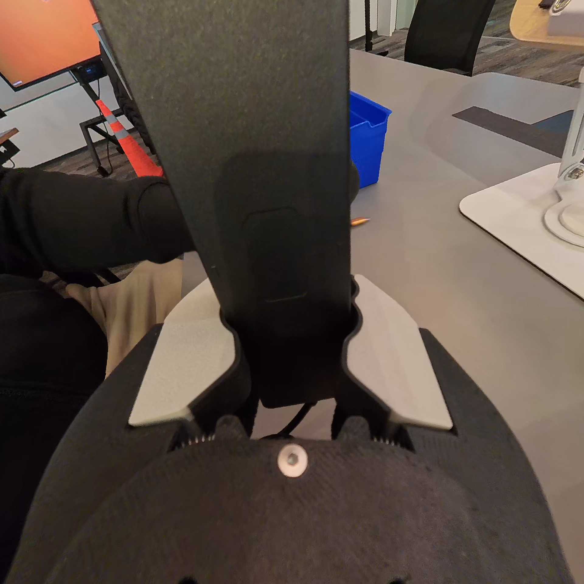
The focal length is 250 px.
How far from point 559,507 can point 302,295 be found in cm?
22.5

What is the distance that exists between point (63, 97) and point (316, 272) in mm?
5035

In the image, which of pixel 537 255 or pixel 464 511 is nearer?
pixel 464 511

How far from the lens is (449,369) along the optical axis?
7.4cm

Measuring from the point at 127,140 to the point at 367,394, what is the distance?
3.039m

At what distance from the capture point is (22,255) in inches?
12.50

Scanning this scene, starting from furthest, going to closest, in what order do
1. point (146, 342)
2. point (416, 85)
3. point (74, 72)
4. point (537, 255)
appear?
point (74, 72) → point (416, 85) → point (537, 255) → point (146, 342)

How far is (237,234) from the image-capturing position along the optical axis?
71 mm

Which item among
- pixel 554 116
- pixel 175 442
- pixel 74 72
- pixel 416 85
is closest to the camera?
pixel 175 442

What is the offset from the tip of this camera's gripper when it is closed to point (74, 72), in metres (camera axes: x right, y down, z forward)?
(-2.201, -2.208, 2.337)

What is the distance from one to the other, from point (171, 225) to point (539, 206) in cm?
45.5

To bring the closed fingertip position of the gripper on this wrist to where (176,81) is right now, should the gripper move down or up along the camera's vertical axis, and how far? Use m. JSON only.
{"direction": "up", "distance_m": 0.034}

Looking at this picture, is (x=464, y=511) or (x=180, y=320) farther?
(x=180, y=320)

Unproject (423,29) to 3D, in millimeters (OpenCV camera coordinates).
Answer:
(544, -1088, 1013)

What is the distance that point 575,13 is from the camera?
184mm

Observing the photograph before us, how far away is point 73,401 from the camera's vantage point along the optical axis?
0.256m

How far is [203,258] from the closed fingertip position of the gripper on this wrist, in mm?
74

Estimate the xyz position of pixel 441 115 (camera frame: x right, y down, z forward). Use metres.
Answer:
(0.307, -0.363, 0.503)

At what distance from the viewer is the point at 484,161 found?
1.246ft

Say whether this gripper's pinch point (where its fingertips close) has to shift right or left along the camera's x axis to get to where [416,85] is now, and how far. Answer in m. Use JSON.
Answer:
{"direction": "right", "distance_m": 0.323}

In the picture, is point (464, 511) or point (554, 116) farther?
point (554, 116)

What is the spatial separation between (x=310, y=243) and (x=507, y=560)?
73 mm

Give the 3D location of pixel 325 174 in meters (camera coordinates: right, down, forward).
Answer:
(0.009, -0.031, 0.064)

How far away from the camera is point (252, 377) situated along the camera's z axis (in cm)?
10.5

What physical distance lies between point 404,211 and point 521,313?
194 millimetres

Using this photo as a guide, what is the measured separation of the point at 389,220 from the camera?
353 mm

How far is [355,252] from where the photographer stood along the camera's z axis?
0.332m
